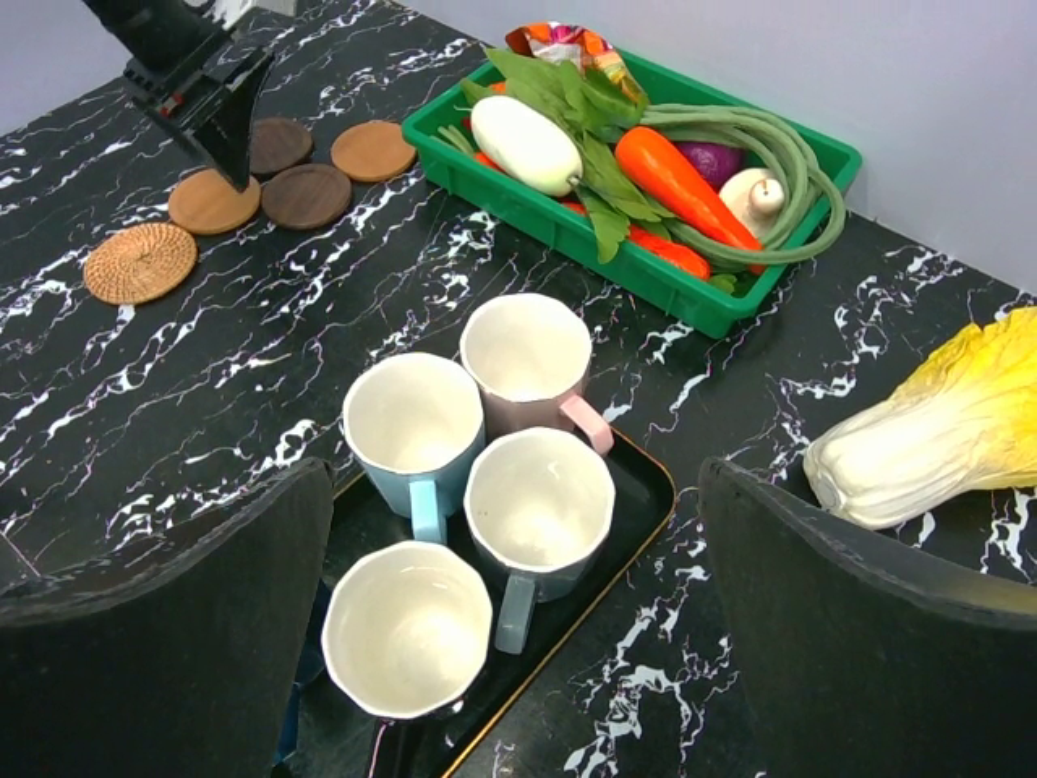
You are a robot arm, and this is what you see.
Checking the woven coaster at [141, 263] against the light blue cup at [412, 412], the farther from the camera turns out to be the woven coaster.
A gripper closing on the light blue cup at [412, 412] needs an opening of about 8.1 centimeters.
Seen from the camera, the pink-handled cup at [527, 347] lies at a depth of 43.3 centimeters.
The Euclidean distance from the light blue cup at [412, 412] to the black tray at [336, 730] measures 20.0 centimeters.
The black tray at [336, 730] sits 38.6 centimeters from the camera.
